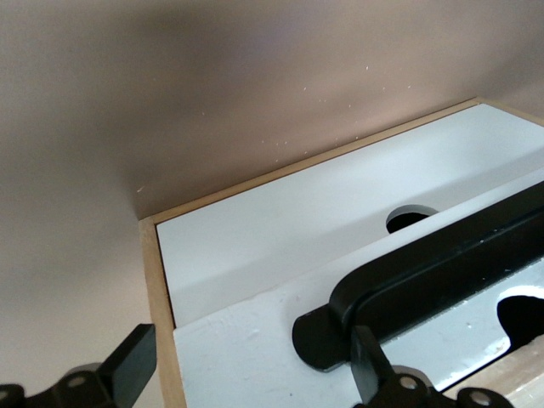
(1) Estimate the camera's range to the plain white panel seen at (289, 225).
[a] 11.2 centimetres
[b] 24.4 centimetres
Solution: b
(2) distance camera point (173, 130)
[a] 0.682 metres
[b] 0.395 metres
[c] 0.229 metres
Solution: c
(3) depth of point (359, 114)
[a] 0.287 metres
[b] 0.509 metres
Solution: a
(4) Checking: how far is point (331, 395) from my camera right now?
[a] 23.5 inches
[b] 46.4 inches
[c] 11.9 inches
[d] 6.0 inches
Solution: d
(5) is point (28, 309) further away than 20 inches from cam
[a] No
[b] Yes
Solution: a
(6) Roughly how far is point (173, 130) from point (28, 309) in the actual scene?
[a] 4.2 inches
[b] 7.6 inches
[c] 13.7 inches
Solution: b
